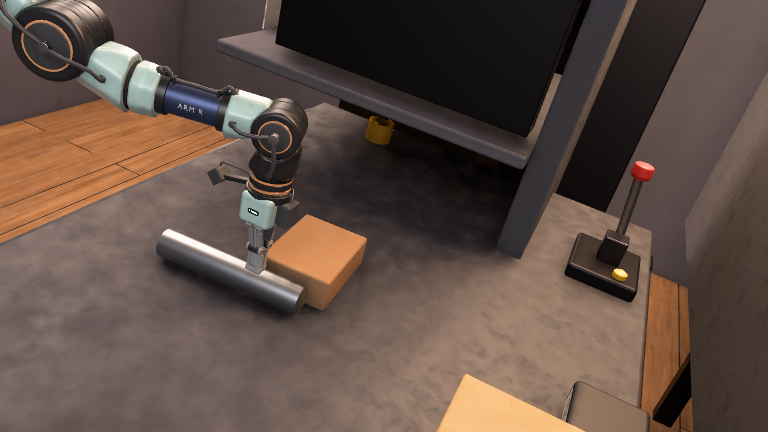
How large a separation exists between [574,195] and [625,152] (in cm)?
21.2

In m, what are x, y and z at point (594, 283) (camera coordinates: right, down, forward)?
(0.446, 0.143, 1.324)

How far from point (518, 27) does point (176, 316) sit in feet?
2.63

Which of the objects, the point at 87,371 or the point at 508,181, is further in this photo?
the point at 508,181

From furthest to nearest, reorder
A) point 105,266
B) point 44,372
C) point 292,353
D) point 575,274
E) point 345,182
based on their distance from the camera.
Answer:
point 345,182
point 575,274
point 105,266
point 292,353
point 44,372

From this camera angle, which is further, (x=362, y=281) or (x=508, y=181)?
(x=508, y=181)

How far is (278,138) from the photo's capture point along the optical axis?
33.05 inches

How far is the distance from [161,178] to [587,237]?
0.96 metres

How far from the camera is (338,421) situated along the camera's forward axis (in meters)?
0.85

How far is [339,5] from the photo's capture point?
4.302 ft

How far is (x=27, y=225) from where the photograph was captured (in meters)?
2.28

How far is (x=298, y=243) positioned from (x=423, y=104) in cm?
45.2

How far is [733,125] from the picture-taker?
108.61 inches

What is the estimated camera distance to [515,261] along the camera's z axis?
1351 mm

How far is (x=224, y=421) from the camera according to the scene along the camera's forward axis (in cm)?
80.8

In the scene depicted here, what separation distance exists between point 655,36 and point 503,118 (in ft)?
2.67

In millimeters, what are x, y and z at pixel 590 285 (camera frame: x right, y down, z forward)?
(439, 148, 1330)

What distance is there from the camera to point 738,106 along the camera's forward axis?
272.4 centimetres

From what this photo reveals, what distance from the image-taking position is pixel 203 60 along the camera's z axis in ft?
12.30

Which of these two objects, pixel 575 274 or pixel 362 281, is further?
pixel 575 274

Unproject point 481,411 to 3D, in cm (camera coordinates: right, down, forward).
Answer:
(11.0, 22.1, 70.7)

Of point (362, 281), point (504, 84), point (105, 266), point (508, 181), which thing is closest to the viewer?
point (105, 266)

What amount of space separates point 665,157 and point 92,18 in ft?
8.84
